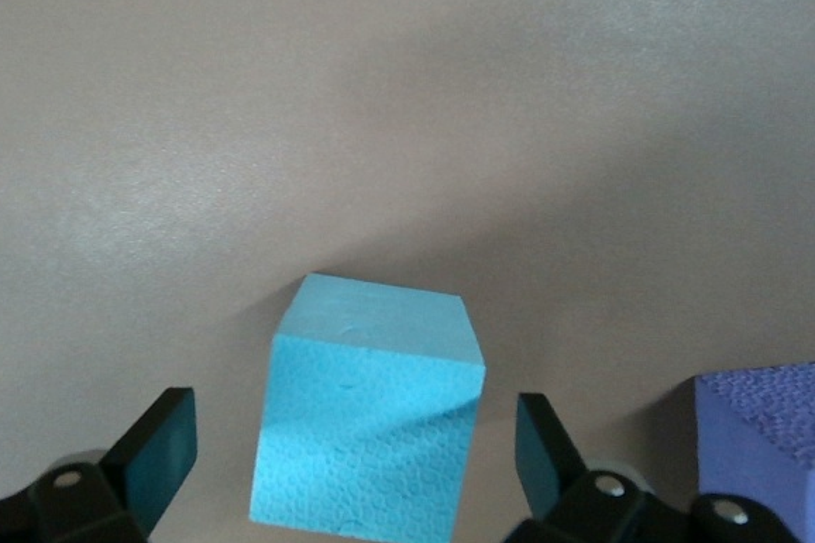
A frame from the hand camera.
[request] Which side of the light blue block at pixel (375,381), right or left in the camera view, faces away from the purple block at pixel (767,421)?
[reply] Left.
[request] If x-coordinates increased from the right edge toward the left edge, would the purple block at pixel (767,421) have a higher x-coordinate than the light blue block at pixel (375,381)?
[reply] No.
